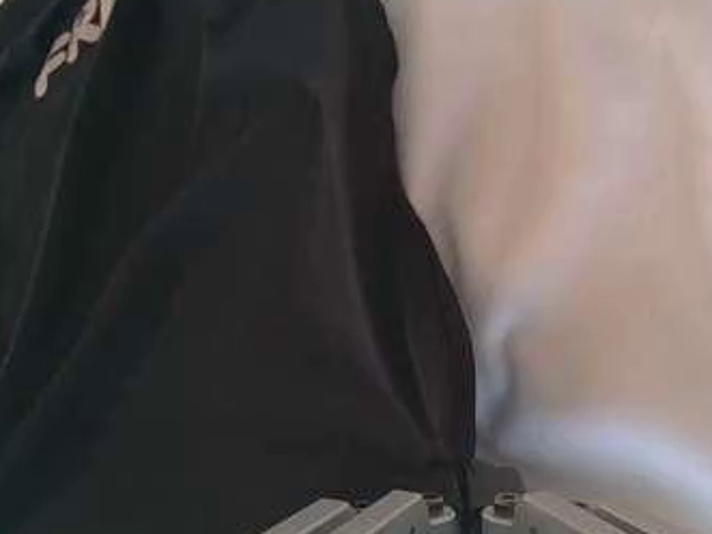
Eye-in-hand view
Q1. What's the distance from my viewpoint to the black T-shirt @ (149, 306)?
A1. 37.3 cm.

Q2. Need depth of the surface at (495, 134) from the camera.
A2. 27.8 cm.

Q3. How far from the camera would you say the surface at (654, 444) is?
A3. 19.9 cm.

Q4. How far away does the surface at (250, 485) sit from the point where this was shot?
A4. 29.5 cm.

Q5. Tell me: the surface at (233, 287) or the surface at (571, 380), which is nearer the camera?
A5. The surface at (571, 380).

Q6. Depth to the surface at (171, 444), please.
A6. 33.4 cm.

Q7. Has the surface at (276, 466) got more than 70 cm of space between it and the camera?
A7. No.

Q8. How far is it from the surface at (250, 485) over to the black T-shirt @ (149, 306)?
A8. 11.1 cm.

